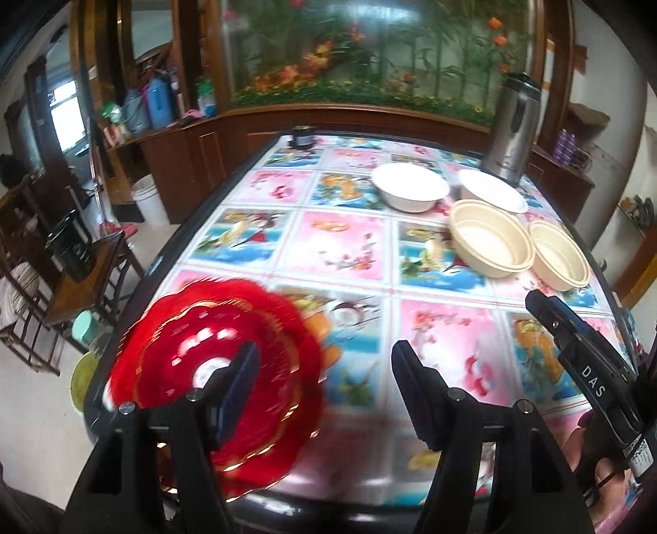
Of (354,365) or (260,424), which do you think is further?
(354,365)

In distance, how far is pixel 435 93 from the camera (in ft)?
3.294

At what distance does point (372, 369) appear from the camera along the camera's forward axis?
0.225m

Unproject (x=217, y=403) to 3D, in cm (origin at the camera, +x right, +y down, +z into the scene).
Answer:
(-3.6, 4.2, 7.2)

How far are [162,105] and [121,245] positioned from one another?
961mm

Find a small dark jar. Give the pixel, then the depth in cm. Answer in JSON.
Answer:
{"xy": [303, 138], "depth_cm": 56.5}

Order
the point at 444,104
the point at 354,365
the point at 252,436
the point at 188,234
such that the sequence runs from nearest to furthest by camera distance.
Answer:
the point at 252,436 < the point at 354,365 < the point at 188,234 < the point at 444,104

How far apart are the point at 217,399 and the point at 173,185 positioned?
69.91 inches

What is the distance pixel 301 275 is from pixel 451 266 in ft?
0.652

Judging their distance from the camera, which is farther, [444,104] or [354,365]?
[444,104]

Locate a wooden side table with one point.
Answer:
[72, 296]

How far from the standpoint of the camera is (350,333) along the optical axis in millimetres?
253

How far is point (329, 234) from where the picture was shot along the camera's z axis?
35.5 centimetres

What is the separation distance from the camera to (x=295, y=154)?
56.3cm

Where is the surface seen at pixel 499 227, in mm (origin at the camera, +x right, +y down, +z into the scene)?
(282, -82, 334)

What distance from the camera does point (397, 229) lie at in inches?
14.20

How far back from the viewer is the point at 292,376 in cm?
18.1

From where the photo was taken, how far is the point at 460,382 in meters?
0.208

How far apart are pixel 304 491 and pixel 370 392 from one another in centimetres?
10.9
